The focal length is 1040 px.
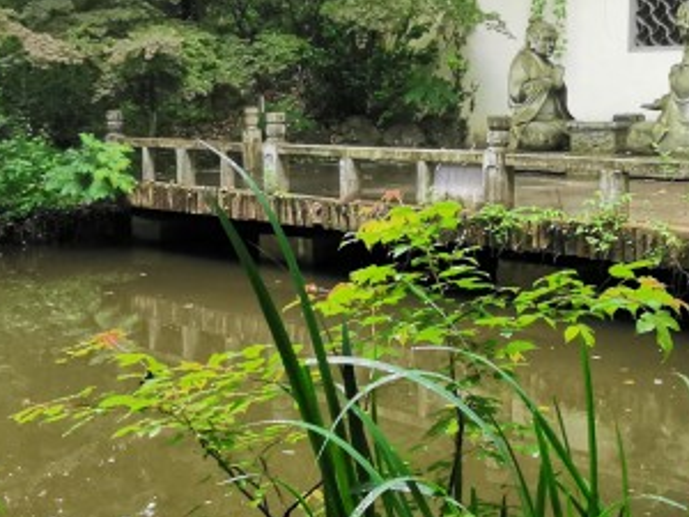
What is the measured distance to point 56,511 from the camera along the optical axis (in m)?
3.81

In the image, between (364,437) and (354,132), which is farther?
(354,132)

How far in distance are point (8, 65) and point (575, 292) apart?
369 inches

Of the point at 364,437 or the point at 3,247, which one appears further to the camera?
the point at 3,247

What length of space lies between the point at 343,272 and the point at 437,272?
239 inches

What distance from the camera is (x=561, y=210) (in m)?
6.41

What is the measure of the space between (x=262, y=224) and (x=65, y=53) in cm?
238

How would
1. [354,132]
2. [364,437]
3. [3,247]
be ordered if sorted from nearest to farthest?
[364,437], [3,247], [354,132]

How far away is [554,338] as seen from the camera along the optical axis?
597cm

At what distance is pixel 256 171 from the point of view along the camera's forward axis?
8.56m

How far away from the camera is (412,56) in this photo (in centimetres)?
1140

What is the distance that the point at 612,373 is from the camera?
535cm

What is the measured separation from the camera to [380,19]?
9598 millimetres

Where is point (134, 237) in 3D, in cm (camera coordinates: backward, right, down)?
(-971, -194, -20)

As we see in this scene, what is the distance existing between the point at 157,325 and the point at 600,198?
295cm

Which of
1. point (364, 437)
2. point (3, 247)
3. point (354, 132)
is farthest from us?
point (354, 132)

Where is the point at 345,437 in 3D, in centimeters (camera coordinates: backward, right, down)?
(-148, 0, 25)

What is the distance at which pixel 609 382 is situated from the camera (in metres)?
5.19

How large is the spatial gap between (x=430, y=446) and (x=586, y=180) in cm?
419

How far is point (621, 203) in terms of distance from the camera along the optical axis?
19.8ft

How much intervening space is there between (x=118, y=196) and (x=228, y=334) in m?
3.17

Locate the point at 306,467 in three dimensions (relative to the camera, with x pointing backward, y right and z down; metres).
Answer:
(-4.18, -0.14, 0.83)
